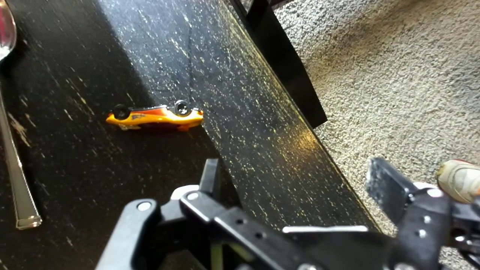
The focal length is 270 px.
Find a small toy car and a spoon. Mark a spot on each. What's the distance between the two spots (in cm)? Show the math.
Small toy car: at (156, 117), depth ≈ 20.9 cm
Spoon: at (17, 176), depth ≈ 21.1 cm
Difference in the image plane ≈ 11.6 cm
Depth difference = 21.1 - 20.9 = 0.2 cm
Total distance = √(difference in the image plane² + depth difference²) = √(11.6² + 0.2²) = 11.6 cm
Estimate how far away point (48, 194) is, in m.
0.217
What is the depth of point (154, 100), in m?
0.238
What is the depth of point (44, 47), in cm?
22.4
